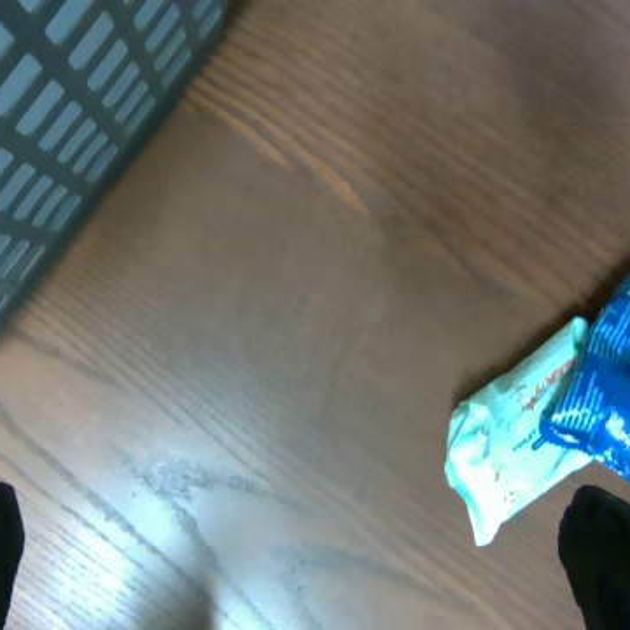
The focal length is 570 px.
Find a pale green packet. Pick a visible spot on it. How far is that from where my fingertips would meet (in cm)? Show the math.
Where the fingertips would meet: at (281, 517), depth ≈ 9.5 cm
Pale green packet: at (506, 464), depth ≈ 32.5 cm
Forward = object depth - fingertip depth = 32.5 - 9.5 = 23.0 cm
Right of the fingertips ≈ 12.7 cm
Down from the fingertips ≈ 5.1 cm
Total distance = sqrt(forward^2 + right^2 + down^2) = sqrt(23.0^2 + 12.7^2 + 5.1^2) = 26.8 cm
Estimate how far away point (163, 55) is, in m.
0.30
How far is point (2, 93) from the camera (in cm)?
21.0
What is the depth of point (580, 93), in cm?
36.9
